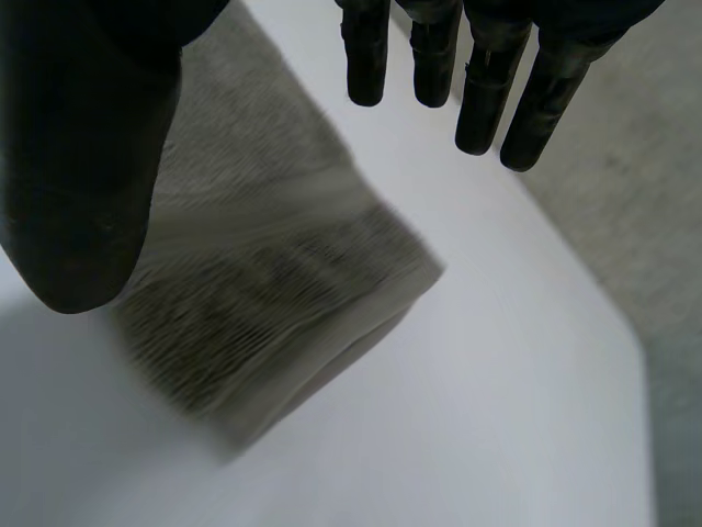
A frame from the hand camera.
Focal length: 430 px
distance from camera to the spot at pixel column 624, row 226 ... 0.573 m
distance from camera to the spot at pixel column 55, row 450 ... 0.160 m
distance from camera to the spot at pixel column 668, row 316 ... 0.583 m
